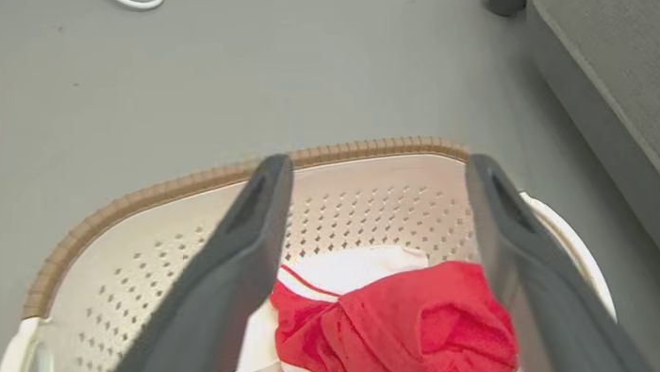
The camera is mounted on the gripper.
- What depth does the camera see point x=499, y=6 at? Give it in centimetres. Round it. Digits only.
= 61
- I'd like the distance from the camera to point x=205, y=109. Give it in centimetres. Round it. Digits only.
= 48
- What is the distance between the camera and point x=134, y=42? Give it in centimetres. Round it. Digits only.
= 51
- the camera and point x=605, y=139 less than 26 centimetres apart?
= no
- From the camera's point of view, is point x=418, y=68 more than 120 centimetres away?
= no
